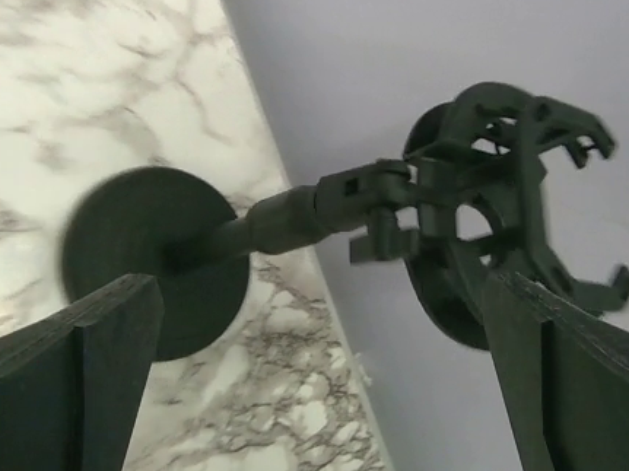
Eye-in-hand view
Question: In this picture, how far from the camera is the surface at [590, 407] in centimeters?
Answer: approx. 8.6 cm

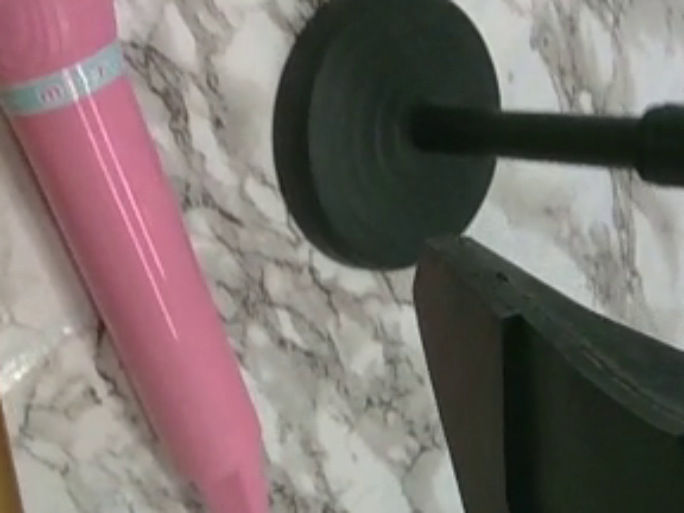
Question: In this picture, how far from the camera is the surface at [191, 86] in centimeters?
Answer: approx. 29.9 cm

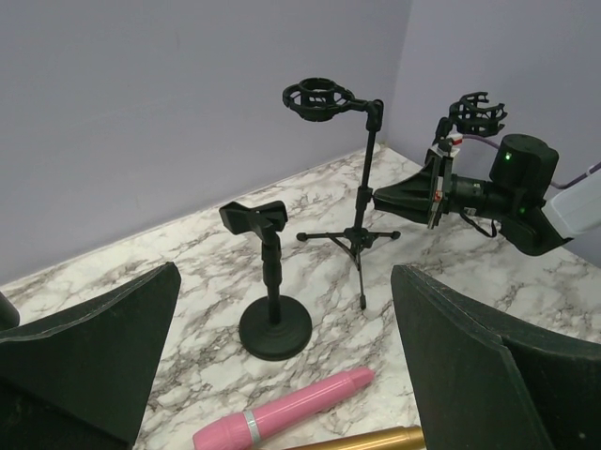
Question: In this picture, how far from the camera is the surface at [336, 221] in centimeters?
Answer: approx. 75.2 cm

